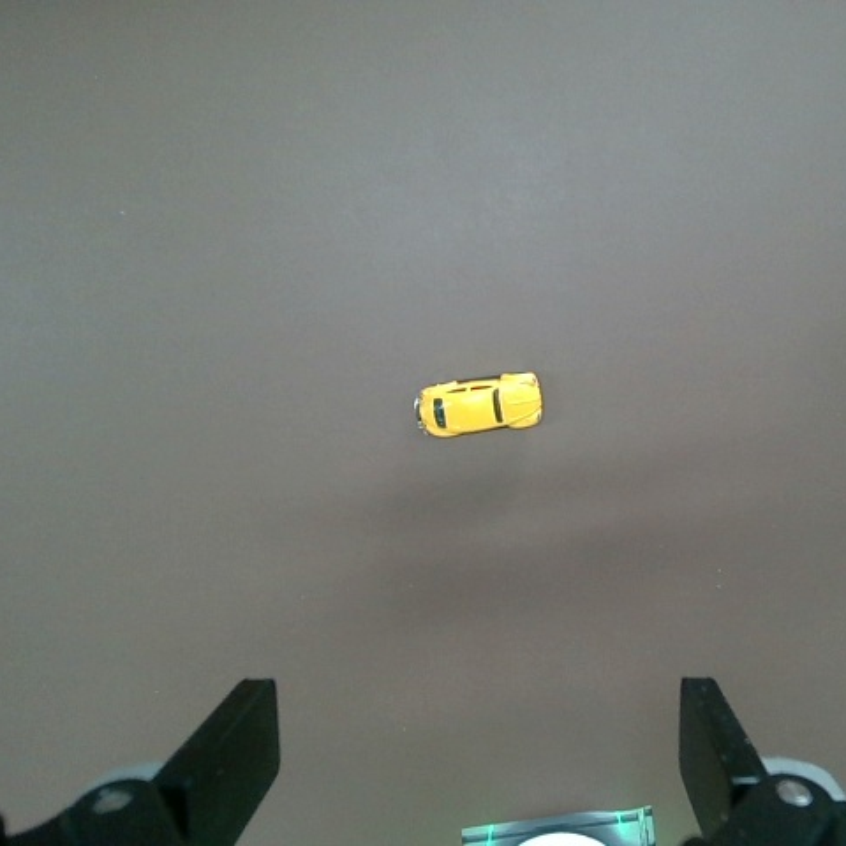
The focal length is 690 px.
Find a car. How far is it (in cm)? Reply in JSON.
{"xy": [504, 400], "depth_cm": 58.4}
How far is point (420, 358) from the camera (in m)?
0.602
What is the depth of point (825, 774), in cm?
67.5
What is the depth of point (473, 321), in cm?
59.7
